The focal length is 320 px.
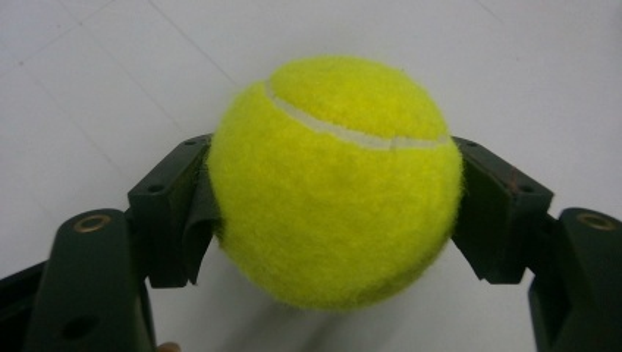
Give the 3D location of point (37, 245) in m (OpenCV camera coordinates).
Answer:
(-0.107, 0.027, 0.123)

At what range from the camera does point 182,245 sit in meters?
0.071

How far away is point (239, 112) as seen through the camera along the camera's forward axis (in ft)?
0.217

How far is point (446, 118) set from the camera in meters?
0.145

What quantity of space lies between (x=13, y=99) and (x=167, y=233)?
12.5 cm

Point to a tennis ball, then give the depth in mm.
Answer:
(333,179), 53 mm

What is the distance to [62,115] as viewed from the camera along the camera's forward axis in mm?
135

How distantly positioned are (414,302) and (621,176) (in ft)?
0.378

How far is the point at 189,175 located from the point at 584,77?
19.0 cm

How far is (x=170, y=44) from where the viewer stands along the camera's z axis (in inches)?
5.74

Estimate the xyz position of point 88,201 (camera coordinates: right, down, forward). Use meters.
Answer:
(-0.090, 0.010, 0.128)

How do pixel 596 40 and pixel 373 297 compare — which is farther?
pixel 596 40

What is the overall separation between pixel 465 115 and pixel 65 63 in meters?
0.183

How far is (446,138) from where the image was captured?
0.217 feet

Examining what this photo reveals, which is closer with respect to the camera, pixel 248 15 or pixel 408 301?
pixel 408 301

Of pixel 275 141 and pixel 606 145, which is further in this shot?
pixel 606 145

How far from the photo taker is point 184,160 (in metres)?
0.083

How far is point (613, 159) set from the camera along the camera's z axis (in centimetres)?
14.8
